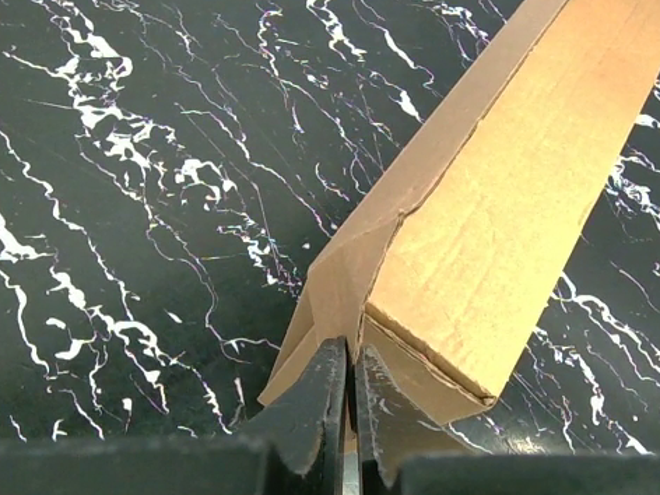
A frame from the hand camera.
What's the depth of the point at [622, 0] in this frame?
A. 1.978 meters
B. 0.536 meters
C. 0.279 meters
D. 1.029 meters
C. 0.279 meters
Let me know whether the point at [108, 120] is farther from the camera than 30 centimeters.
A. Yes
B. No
A. Yes
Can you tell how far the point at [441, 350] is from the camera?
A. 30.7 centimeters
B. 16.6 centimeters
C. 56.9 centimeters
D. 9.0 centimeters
B. 16.6 centimeters
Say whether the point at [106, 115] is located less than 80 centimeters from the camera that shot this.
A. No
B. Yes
B. Yes
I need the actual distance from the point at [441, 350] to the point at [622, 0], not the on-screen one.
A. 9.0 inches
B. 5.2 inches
A. 9.0 inches
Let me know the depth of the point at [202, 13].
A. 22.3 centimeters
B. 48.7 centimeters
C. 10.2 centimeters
B. 48.7 centimeters
